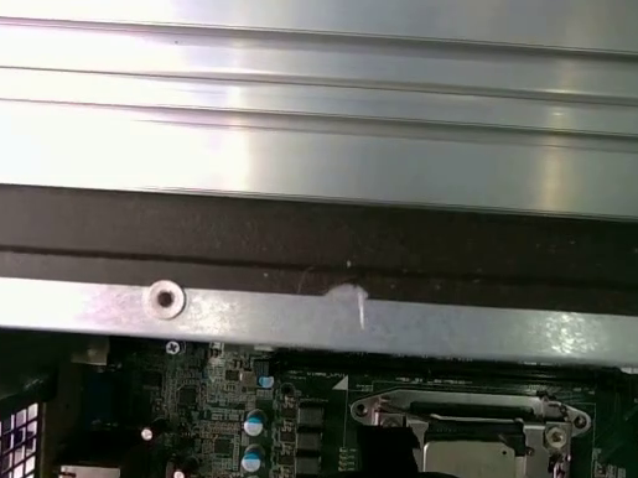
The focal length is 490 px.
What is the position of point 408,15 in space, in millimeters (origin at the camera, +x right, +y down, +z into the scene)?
(44, -110, 239)

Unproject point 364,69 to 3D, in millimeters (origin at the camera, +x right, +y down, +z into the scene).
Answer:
(23, -84, 243)

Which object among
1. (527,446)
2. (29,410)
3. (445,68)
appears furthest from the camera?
(445,68)

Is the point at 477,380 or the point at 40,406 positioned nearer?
the point at 40,406

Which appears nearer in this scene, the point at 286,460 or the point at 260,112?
the point at 286,460

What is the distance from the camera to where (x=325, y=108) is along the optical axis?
24.6cm

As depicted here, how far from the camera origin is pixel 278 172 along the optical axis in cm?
24.9

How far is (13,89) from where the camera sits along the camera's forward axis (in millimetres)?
250

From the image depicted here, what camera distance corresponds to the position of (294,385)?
21.1 cm

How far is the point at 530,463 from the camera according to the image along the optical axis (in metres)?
0.20

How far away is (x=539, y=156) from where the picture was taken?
23.9 centimetres

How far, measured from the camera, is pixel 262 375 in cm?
20.5

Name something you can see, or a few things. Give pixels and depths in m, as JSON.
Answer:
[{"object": "covered socket", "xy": [472, 426], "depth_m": 0.202}]

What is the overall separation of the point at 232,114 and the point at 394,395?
156mm

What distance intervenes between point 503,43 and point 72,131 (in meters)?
0.22

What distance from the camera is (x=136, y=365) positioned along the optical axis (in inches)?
8.44

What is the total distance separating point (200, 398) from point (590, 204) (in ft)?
0.67

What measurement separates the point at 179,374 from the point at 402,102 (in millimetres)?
165
